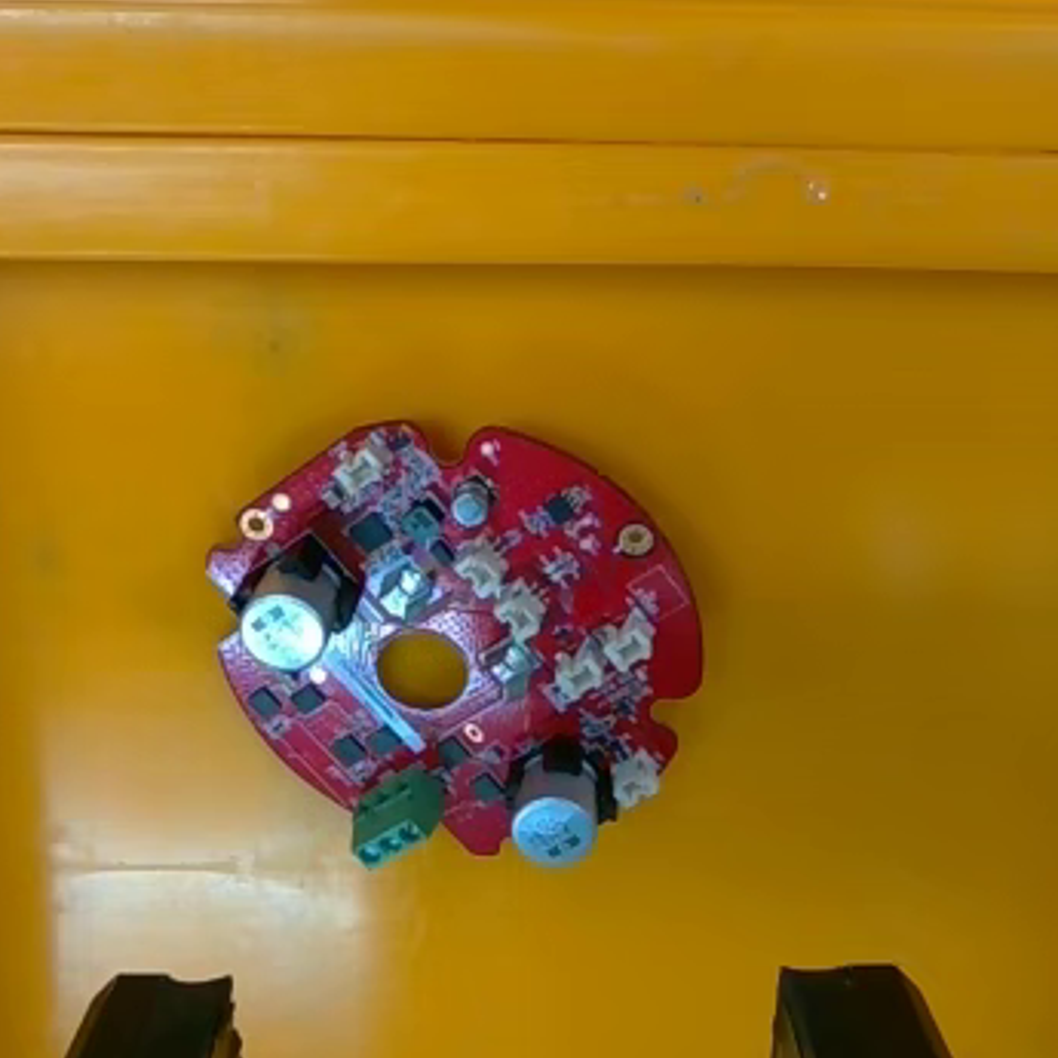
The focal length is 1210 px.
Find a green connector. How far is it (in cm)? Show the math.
Location: (397, 814)
Edges: (354, 849), (440, 780)
Size in the image = sqrt((440 - 354)**2 + (849 - 780)**2) = 110 px
Physical size ~ 2.1 cm
Distance = focal length * physical size / size in the image = 1210 * 2.1 / 110 = 23.1 cm
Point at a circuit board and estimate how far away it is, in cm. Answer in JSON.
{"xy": [550, 593], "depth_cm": 22.1}
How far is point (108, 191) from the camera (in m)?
0.148
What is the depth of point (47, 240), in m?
0.149
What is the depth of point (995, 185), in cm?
15.0
